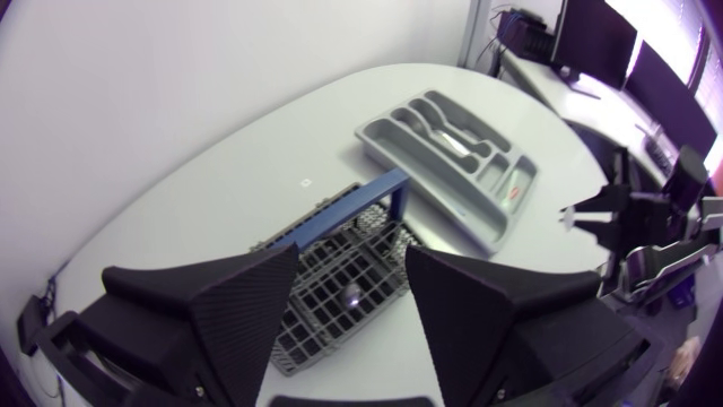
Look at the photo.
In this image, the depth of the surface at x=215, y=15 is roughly 38.5 cm.
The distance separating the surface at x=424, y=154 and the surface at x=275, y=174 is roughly 30.8 cm.
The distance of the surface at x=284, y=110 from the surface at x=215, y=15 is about 31.8 cm.
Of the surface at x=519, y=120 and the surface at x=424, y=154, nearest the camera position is the surface at x=424, y=154.
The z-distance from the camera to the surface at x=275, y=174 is 51.3 cm.
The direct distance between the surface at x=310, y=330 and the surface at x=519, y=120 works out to 77.9 cm.
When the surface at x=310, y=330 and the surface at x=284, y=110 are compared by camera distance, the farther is the surface at x=284, y=110.
